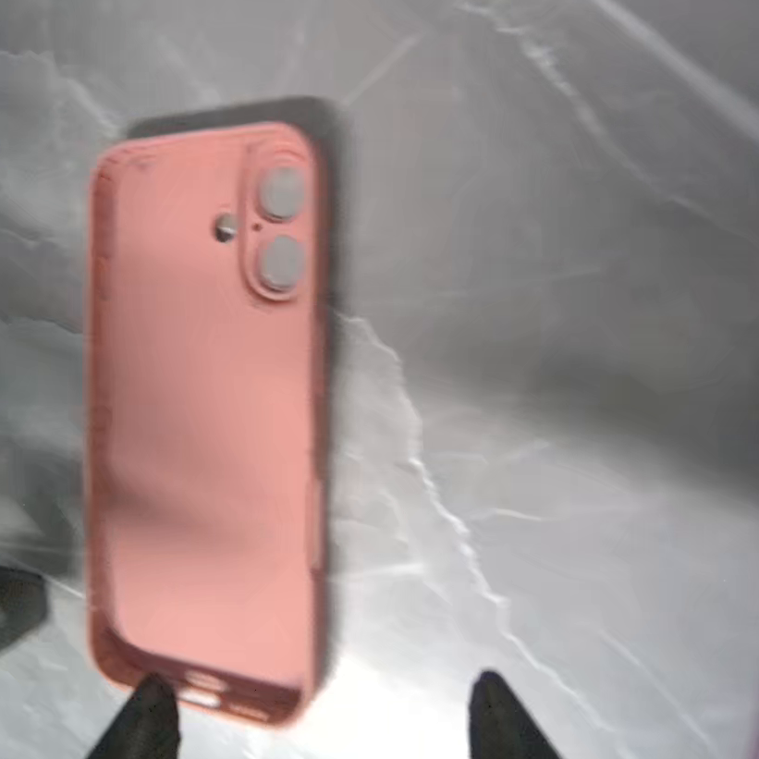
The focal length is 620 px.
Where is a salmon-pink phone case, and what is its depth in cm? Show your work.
Position in the image: (203, 473)
Endpoints: (203, 706), (209, 131)
Size in the image = √((209 − 203)² + (706 − 131)²) = 575 px
Physical size ≈ 15.4 cm
Distance = focal length × physical size ÷ size in the image = 620 × 15.4 ÷ 575 = 16.6 cm
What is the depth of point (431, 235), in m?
0.15
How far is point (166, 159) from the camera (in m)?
0.18
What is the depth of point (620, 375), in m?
0.14
